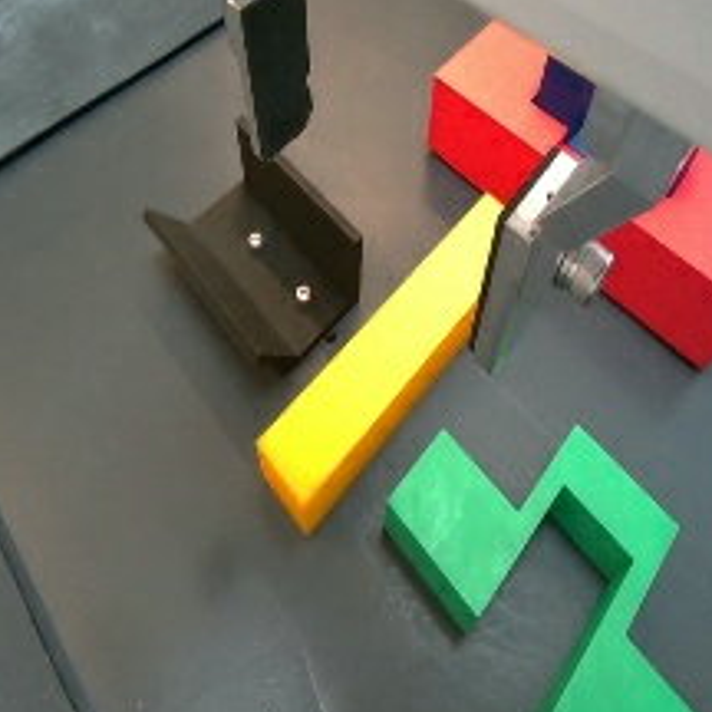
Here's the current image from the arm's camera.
What distance is the fixture located at (262, 265) from the camera at (inches)? Return JSON. Answer: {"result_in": 14.0}
Seen from the camera, which is farther off, the spot at (377, 308) or the spot at (295, 18)? Return JSON. Answer: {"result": "spot at (377, 308)"}
Figure out whether the spot at (430, 548) or the spot at (258, 235) is nearer the camera. Return JSON. Answer: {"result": "spot at (430, 548)"}
